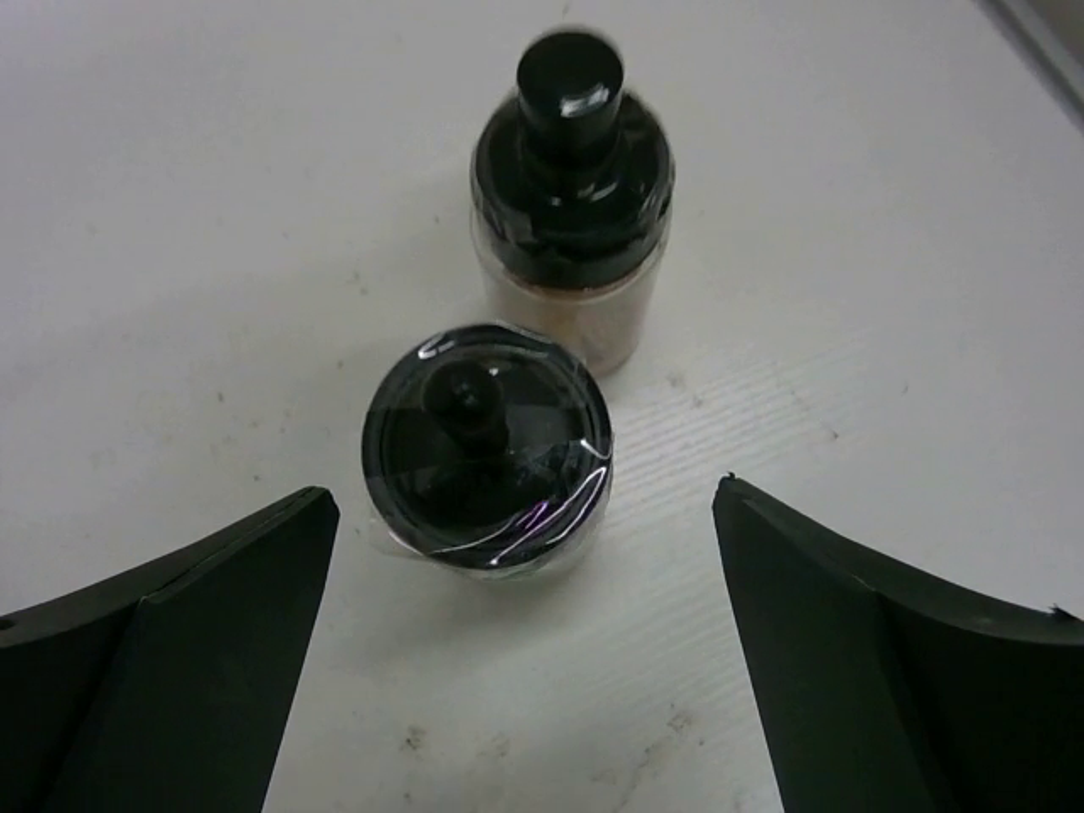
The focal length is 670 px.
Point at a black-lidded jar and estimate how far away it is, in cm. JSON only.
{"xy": [486, 439], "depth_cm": 13.9}
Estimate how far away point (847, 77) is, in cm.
31.9
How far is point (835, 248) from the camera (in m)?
0.29
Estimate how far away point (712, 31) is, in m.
0.33
